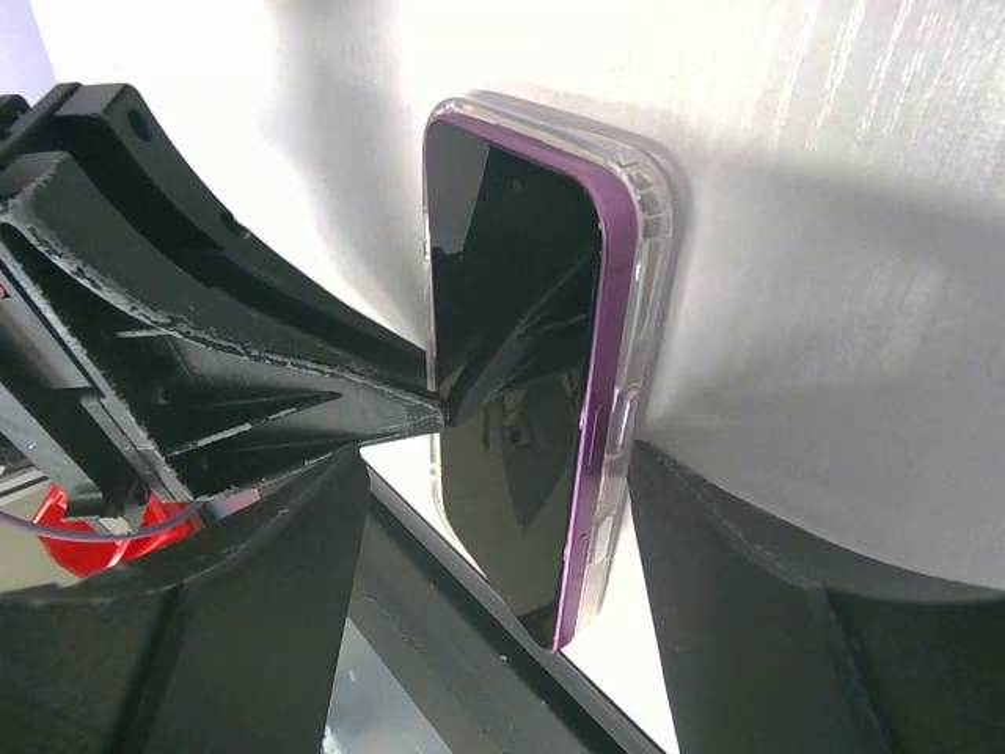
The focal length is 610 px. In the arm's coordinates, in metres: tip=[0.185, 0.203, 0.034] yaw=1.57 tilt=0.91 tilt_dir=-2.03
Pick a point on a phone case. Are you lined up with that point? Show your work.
Phone case: at (567, 132)
Going straight down, the gripper lands at: (534, 439)
Gap right in the picture ~ -0.003 m
Gap up in the picture ~ 0.072 m
Picture right, in the arm's axes = (cos(yaw), sin(yaw)) = (cos(1.57), sin(1.57)) = (0.001, 1.000)
Picture up, in the arm's axes = (-sin(yaw), cos(yaw)) = (-1.000, 0.001)
Move = gap right * picture right + gap up * picture up = -0.003 * (0.001, 1.000) + 0.072 * (-1.000, 0.001) = (-0.072, -0.003) m
Target = tip + move = (0.185, 0.203) + (-0.072, -0.003) = (0.113, 0.200) m
Length of the move = sqrt((-0.072)**2 + (-0.003)**2) = 0.072 m
Lined up (within 0.02 m)? 0.072 >= 0.02, so no
